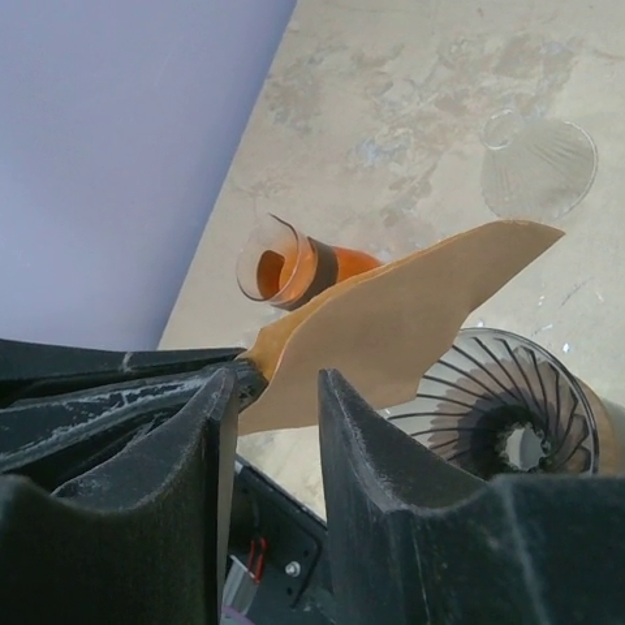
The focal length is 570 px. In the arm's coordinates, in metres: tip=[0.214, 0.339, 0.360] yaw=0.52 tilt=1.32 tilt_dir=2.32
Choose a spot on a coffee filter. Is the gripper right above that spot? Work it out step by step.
Coffee filter: at (409, 313)
Going straight down, the gripper lands at: (543, 450)
Gap right in the picture ≈ 0.017 m (measured in the arm's xy plane; from this camera angle, the point appears left of the landing spot)
Gap up in the picture ≈ 0.027 m
Picture right, in the arm's axes = (cos(yaw), sin(yaw)) = (cos(0.52), sin(0.52)) = (0.868, 0.497)
Picture up, in the arm's axes = (-sin(yaw), cos(yaw)) = (-0.497, 0.868)
Move = gap right × picture right + gap up × picture up = 0.017 × (0.868, 0.497) + 0.027 × (-0.497, 0.868) = (0.001, 0.032) m
Target = tip + move = (0.214, 0.339) + (0.001, 0.032) = (0.215, 0.371) m
Length of the move = √(0.001² + 0.032²) = 0.032 m
Lined up (within 0.02 m)? 0.032 ≥ 0.02, so no
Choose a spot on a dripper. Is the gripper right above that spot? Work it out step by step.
Dripper: at (501, 419)
Going straight down, the gripper lands at: (543, 450)
Gap right in the picture ≈ -0.020 m
Gap up in the picture ≈ 0.018 m
Picture right, in the arm's axes = (cos(yaw), sin(yaw)) = (cos(0.52), sin(0.52)) = (0.868, 0.497)
Picture up, in the arm's axes = (-sin(yaw), cos(yaw)) = (-0.497, 0.868)
Move = gap right × picture right + gap up × picture up = -0.020 × (0.868, 0.497) + 0.018 × (-0.497, 0.868) = (-0.026, 0.006) m
Target = tip + move = (0.214, 0.339) + (-0.026, 0.006) = (0.188, 0.345) m
Length of the move = √((-0.026)² + 0.006²) = 0.027 m
Lined up (within 0.02 m)? 0.027 ≥ 0.02, so no
